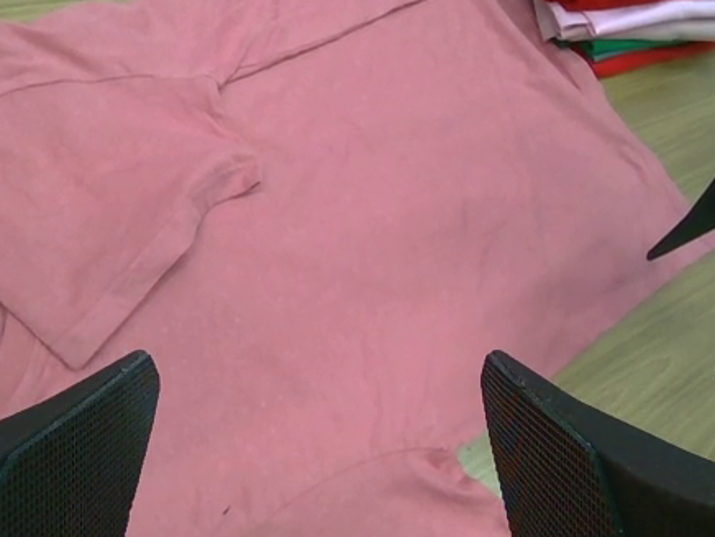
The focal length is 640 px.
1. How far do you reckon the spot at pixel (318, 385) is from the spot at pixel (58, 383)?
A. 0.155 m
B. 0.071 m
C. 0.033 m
A. 0.155 m
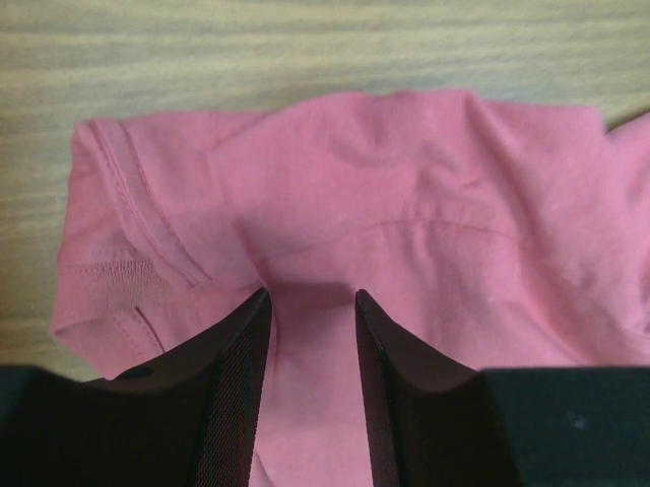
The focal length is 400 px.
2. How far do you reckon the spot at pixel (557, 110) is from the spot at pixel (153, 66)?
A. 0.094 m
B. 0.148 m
B. 0.148 m
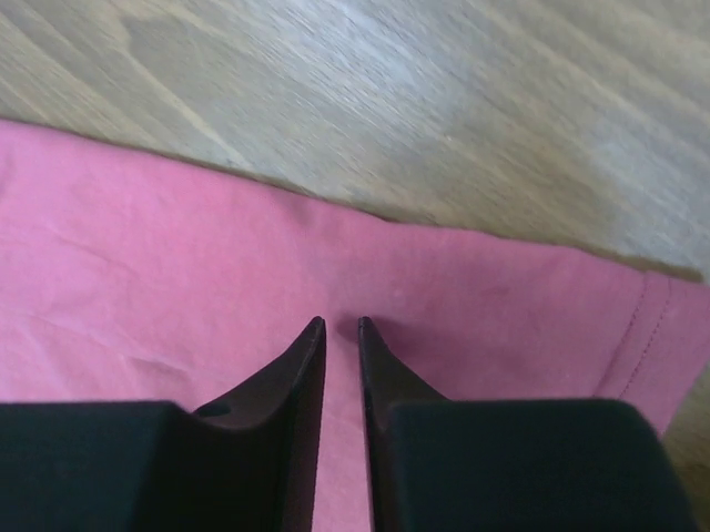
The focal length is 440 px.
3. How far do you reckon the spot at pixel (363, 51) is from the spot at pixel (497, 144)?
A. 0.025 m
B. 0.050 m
B. 0.050 m
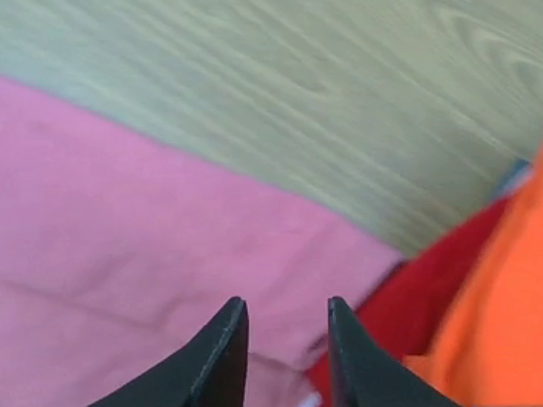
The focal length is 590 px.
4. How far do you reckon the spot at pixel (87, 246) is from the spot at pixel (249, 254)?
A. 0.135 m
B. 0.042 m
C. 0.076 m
C. 0.076 m
